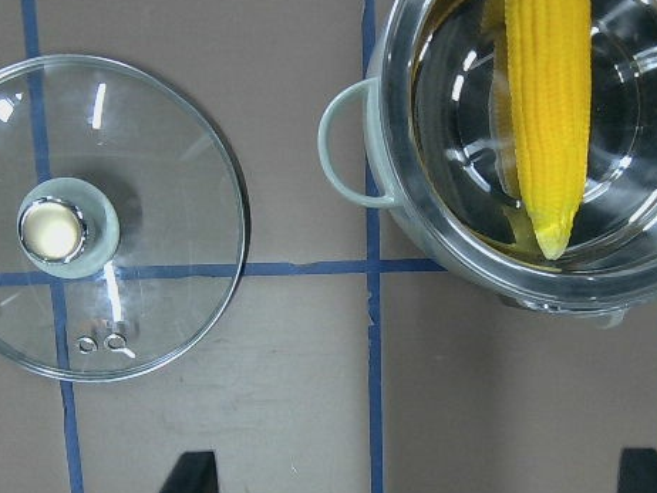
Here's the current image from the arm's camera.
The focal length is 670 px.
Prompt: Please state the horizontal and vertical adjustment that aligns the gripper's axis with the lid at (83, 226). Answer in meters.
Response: left: 0.21 meters; up: 0.03 meters

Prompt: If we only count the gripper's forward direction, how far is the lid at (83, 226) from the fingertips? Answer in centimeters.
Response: 29 centimeters

